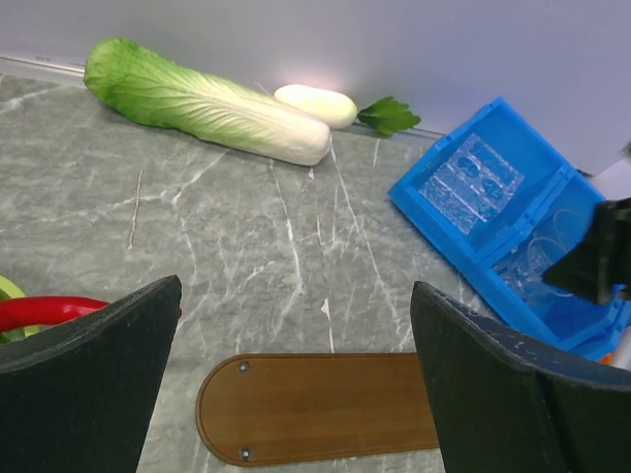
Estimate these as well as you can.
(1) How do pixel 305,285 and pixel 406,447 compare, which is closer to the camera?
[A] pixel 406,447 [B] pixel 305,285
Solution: [A]
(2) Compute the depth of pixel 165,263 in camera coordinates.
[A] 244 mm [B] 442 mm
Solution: [B]
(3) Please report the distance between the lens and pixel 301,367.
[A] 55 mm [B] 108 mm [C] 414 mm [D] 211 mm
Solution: [C]
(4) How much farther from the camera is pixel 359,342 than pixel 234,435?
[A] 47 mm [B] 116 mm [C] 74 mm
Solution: [B]
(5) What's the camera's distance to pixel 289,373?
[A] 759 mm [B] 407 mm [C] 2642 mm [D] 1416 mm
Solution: [B]
